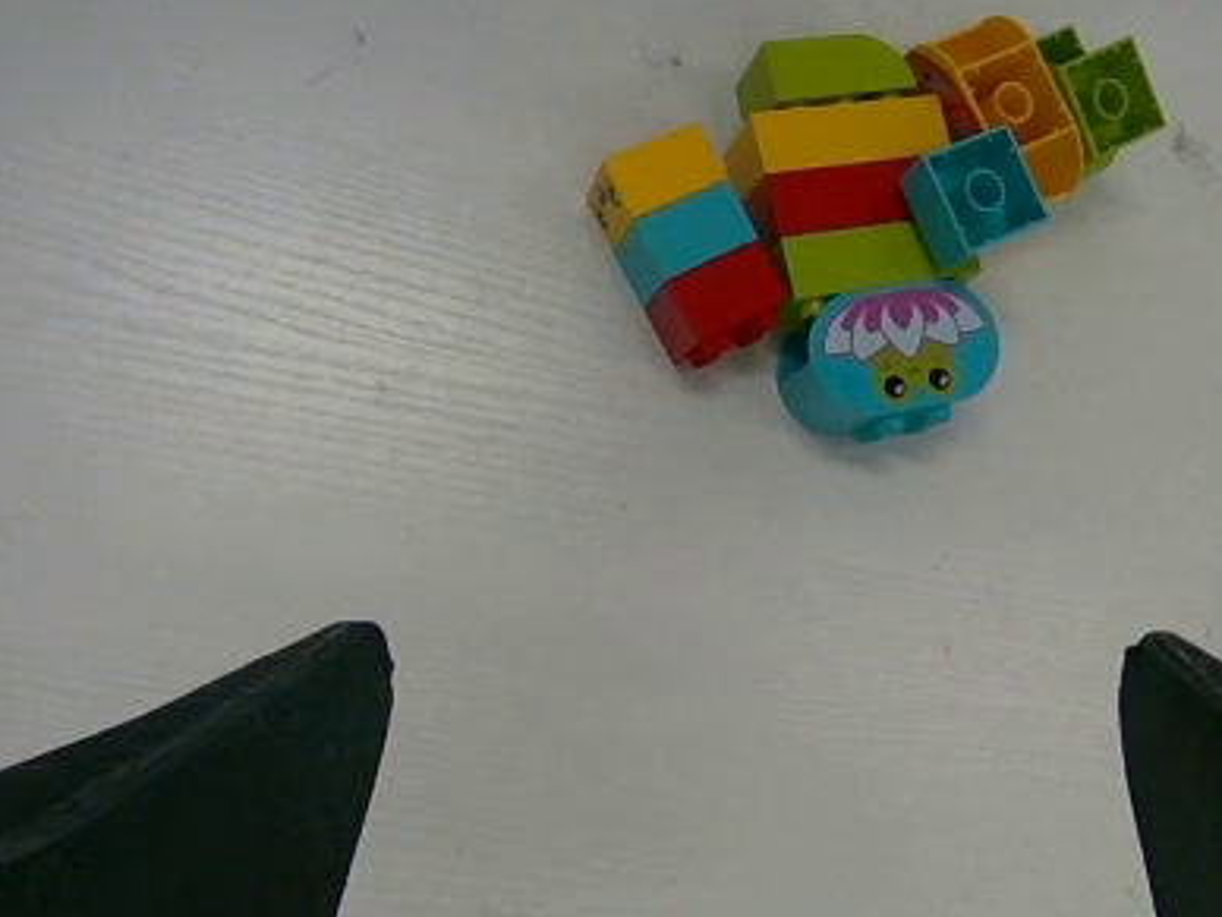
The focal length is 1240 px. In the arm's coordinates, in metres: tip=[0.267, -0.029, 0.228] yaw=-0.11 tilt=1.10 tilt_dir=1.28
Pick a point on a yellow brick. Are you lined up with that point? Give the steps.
Yellow brick: pixel (672, 165)
Spot straight below the gripper: (518, 701)
Error right in the image ≈ 0.032 m
Error up in the image ≈ 0.149 m
Image right, in the arm's axes = (cos(yaw), sin(yaw)) = (cos(-0.11), sin(-0.11)) = (0.994, -0.110)
Image up, in the arm's axes = (-sin(yaw), cos(yaw)) = (0.110, 0.994)
Move = error right × image right + error up × image up = 0.032 × (0.994, -0.110) + 0.149 × (0.110, 0.994) = (0.048, 0.145) m
New position = tip + move = (0.267, -0.029) + (0.048, 0.145) = (0.315, 0.116) m
Length of the move = √(0.048² + 0.145²) = 0.153 m
Lined up (within 0.02 m)? 0.153 ≥ 0.02, so no
